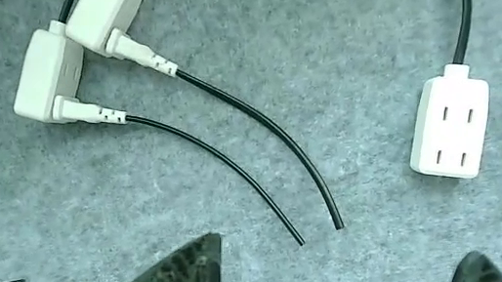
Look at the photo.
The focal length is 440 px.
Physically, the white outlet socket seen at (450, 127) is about 57 mm in length.
